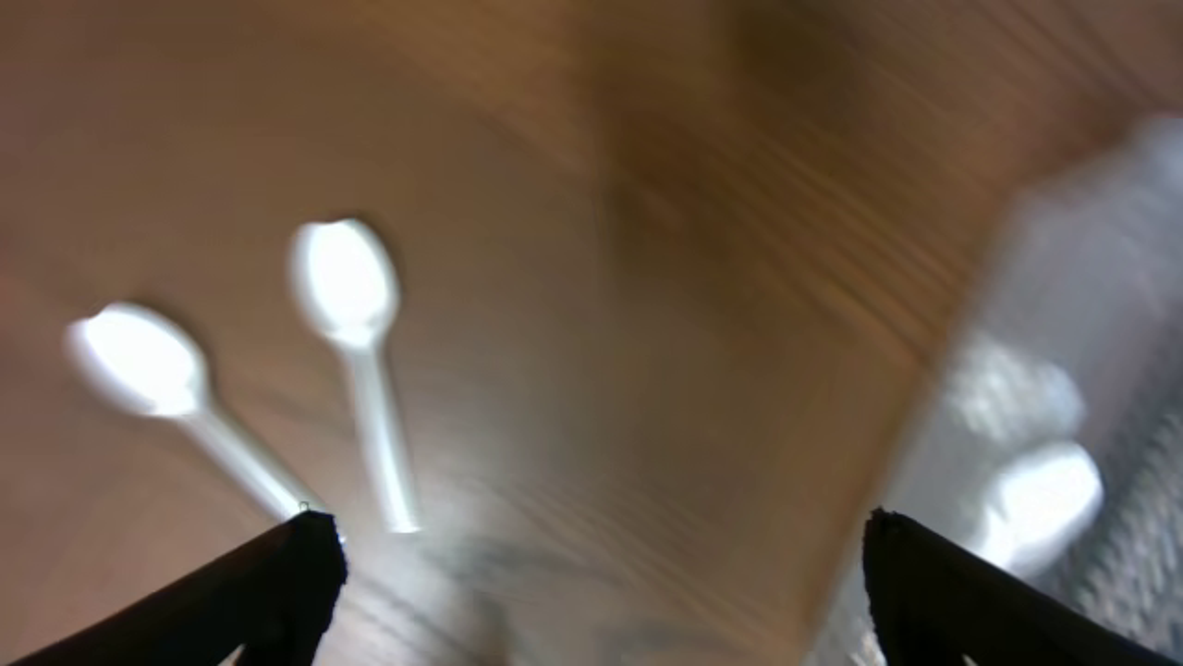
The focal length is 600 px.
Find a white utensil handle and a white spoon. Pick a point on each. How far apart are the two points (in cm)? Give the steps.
White utensil handle: pixel (379, 428), depth ≈ 32.6 cm
White spoon: pixel (342, 271), depth ≈ 32.0 cm
Offset in the image plane ≈ 8.7 cm
Depth offset = 32.6 - 32.0 = 0.6 cm
Straight-line distance = √(offset in the image plane² + depth offset²) = √(8.7² + 0.6²) = 8.7 cm
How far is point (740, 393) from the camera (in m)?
0.338
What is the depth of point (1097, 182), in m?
0.351
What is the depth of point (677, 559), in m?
0.337
